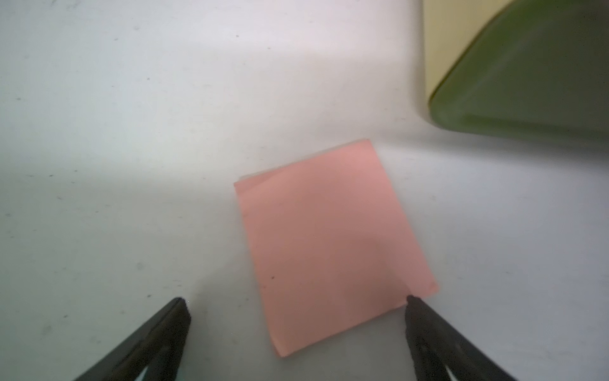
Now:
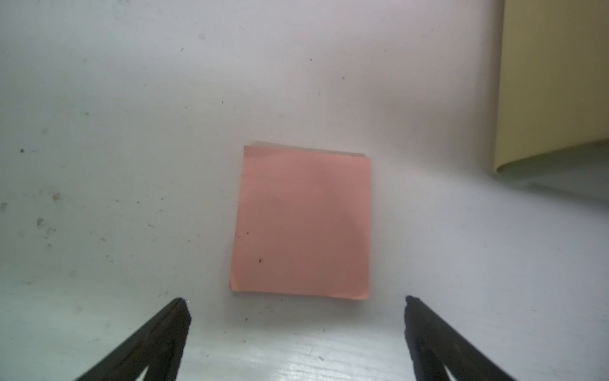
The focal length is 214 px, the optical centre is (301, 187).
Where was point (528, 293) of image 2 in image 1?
[500, 246]
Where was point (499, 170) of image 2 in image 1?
[429, 102]
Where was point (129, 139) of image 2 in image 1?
[50, 113]
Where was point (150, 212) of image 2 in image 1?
[59, 180]
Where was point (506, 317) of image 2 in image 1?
[474, 278]
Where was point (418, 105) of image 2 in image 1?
[347, 56]
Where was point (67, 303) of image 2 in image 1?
out of view
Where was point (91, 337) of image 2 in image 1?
out of view
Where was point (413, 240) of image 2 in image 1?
[348, 192]
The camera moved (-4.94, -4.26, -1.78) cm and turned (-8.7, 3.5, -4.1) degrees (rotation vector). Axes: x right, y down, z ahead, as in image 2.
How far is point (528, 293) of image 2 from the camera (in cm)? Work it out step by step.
In image 1: (500, 246)
Lens distortion: small, but non-square pixels can throw off triangulation
Estimated depth ~ 12.6 cm
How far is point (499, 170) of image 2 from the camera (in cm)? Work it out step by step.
In image 1: (429, 102)
Lens distortion: small
With the camera's turn undone = (429, 102) rotated by (8.7, -3.5, 4.1) degrees = (427, 75)
Disparity in y = 75 - 170 = -95 px
Pixels from centre = 75 - 187 = -112 px
Depth = (focal length * move down - pixels from centre * move ahead) / disparity = (214 * (-4.26) - (-112) * (-1.78)) / (-95) = (-911.64 - 199.36) / (-95) = -1111 / (-95) = 11.7 cm
